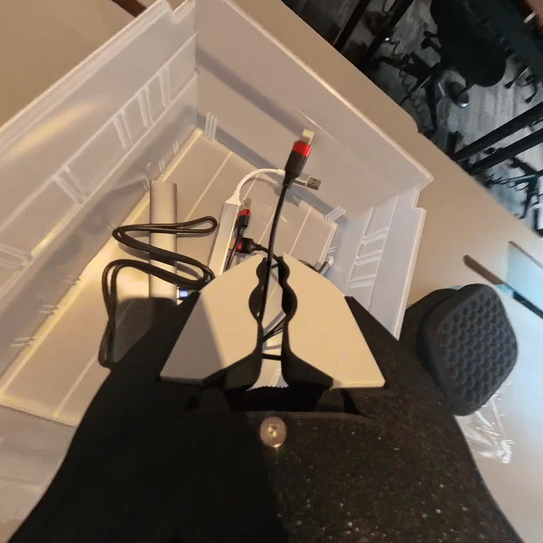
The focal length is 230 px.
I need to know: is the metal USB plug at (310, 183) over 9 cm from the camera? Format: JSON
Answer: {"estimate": true}
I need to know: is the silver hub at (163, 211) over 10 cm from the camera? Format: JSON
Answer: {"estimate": true}
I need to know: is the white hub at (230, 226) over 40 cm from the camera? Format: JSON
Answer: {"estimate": false}
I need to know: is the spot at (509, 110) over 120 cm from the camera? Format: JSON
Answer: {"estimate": true}
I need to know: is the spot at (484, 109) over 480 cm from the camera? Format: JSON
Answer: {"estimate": false}
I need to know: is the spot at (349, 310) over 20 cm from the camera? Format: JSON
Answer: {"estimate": false}
